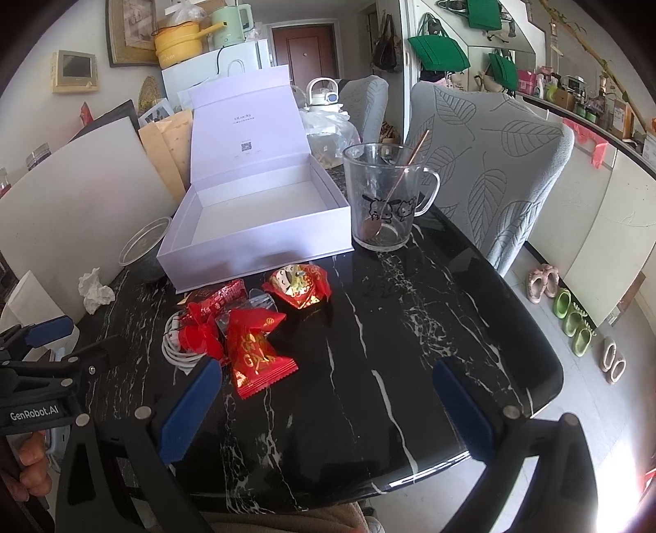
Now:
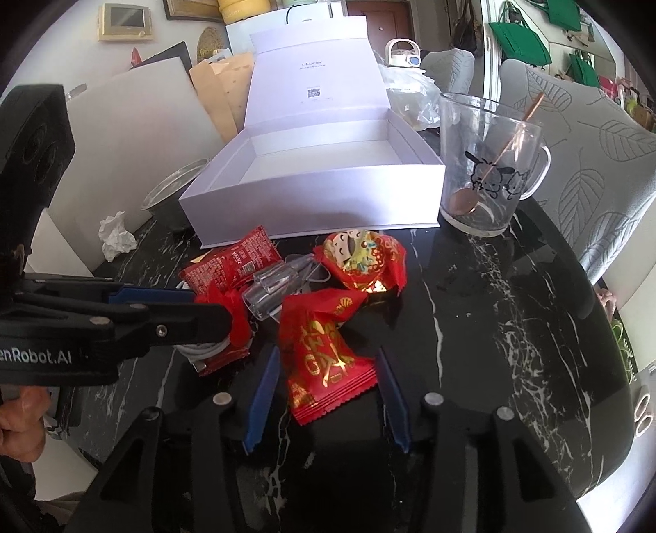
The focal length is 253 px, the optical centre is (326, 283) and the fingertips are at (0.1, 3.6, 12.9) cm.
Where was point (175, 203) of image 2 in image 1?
[148, 260]
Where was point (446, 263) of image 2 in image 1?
[361, 276]
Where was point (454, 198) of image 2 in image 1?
[363, 226]
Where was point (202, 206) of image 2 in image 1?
[175, 262]
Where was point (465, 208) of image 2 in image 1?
[371, 233]
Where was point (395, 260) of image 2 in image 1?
[320, 280]
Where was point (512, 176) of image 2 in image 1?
[400, 204]
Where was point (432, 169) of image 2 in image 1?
[339, 211]
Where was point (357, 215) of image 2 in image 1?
[290, 253]
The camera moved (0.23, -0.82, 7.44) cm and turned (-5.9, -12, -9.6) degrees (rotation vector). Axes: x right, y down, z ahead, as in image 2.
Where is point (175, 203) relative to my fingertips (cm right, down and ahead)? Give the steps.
In image 1: (148, 260)
Lens distortion: too large to triangulate
Estimated depth ≈ 20.8 cm
Right of the camera ≈ -14.9 cm
Down from the camera ≈ -7.9 cm
Offset = (right, down, depth) - fingertips = (-14.9, -7.9, 20.8) - (0.1, 3.6, 12.9) = (-15.0, -11.5, 7.9) cm
Is that point where the fingertips would close? no
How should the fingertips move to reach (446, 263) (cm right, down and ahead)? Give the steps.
In image 1: (361, 276)
Lens distortion: too large to triangulate
Estimated depth ≈ 17.4 cm
Right of the camera ≈ 9.0 cm
Down from the camera ≈ -1.5 cm
Offset = (right, down, depth) - fingertips = (9.0, -1.5, 17.4) - (0.1, 3.6, 12.9) = (8.9, -5.1, 4.5) cm
Is that point where the fingertips would close? no
